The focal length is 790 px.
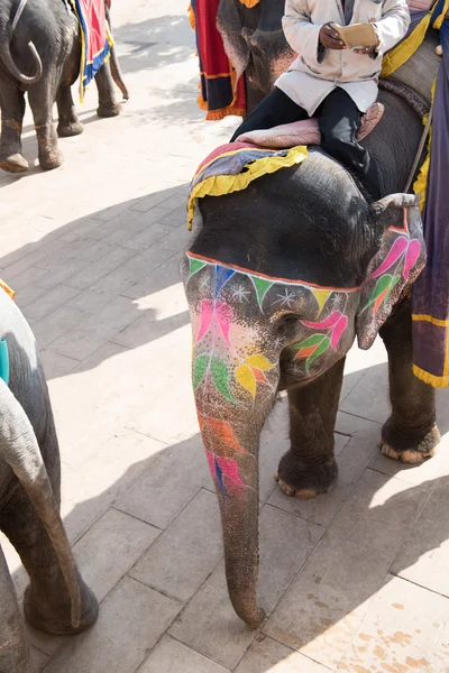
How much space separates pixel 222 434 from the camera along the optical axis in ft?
7.22

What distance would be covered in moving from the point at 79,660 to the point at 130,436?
1223mm

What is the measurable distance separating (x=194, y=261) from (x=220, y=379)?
34 cm

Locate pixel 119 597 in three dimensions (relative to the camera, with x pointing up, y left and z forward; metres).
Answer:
(-0.98, 0.39, 2.98)

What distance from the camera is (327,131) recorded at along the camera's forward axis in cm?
245

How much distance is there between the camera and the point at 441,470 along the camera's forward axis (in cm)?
344

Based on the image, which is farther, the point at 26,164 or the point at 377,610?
the point at 26,164

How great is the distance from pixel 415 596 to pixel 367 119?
1.70m

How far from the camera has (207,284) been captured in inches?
84.7

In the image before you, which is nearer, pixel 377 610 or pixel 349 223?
pixel 349 223

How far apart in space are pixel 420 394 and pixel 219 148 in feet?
4.93

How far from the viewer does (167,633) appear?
111 inches

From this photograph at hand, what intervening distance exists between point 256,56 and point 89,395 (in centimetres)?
193

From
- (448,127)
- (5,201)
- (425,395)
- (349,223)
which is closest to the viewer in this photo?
(349,223)

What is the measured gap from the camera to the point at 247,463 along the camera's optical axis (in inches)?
88.7

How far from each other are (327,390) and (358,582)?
2.41 ft

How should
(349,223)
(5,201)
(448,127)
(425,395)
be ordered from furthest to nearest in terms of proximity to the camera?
(5,201) → (425,395) → (448,127) → (349,223)

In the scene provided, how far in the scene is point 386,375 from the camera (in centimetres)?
405

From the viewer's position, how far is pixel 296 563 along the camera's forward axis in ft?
10.0

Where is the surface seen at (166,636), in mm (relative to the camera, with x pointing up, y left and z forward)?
(-1064, 205, 2807)

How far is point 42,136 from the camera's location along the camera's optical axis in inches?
273

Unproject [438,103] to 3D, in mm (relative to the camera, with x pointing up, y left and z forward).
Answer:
(795, -730, 2703)

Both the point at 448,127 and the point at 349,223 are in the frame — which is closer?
the point at 349,223
